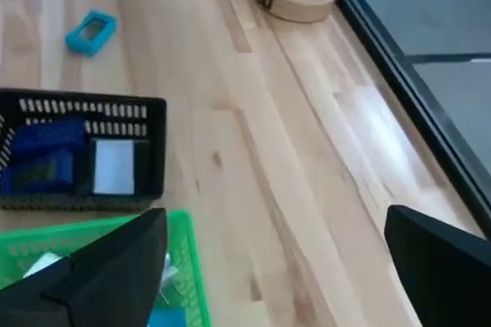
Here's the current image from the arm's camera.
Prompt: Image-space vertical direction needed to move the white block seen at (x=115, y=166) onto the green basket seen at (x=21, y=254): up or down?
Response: Down

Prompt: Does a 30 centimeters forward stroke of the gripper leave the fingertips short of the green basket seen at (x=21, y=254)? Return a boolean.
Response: False

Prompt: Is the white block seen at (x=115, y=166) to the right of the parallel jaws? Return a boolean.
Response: False

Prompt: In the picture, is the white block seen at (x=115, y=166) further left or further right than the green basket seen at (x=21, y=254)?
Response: Right

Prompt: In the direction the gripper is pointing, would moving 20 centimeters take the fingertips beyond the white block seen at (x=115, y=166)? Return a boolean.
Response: False

